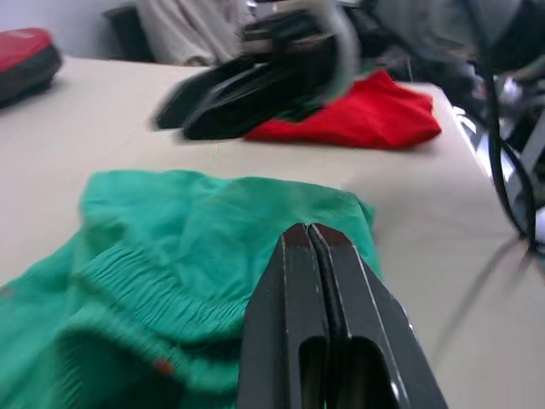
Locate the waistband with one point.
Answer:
[129, 282]

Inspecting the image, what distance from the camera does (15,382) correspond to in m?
0.13

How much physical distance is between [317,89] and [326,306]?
0.13 m

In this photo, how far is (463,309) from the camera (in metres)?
0.20

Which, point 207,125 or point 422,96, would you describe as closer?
point 207,125

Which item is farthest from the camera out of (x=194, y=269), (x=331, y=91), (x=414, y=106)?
(x=414, y=106)

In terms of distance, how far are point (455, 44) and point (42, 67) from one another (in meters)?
0.53

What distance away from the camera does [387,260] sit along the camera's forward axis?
0.23m

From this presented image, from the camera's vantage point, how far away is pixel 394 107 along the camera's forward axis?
39.4 cm

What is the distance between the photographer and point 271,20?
0.17 metres

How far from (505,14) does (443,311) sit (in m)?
0.19

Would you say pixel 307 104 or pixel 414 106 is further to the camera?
pixel 414 106

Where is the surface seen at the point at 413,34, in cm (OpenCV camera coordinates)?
(8.9, -10.7, 21.0)

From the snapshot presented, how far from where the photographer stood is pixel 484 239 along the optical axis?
0.818ft

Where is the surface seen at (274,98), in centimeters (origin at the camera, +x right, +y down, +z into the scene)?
(0.1, -5.0, 16.0)

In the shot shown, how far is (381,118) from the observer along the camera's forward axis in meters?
0.38

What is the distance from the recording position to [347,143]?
36.6 cm
